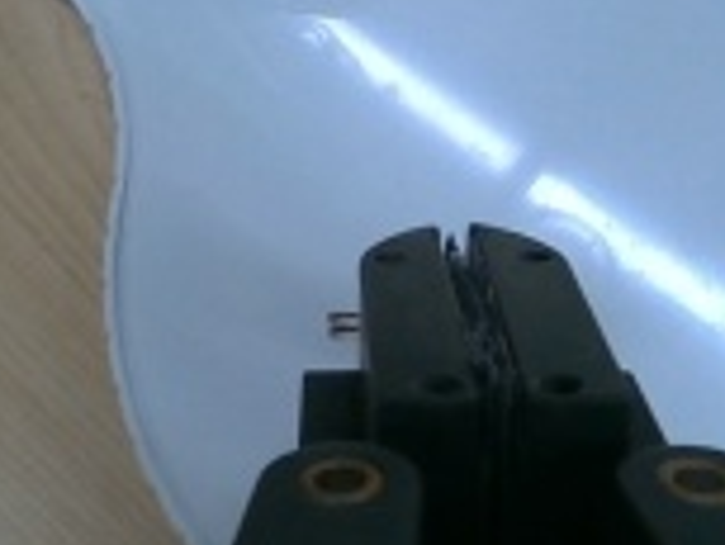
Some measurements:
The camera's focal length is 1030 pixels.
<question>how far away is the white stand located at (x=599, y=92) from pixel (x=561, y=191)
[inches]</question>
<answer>About 0.8 in, straight-line.</answer>
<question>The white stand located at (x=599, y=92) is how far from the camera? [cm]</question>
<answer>Roughly 19.3 cm.</answer>
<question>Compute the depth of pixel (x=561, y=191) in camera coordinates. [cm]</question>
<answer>It's about 19.2 cm away.</answer>
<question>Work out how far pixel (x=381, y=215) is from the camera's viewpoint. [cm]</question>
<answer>Depth: 19.5 cm.</answer>
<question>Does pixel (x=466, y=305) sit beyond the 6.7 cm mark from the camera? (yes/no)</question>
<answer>Yes.</answer>
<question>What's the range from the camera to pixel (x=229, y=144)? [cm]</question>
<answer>Looks like 19.8 cm.</answer>
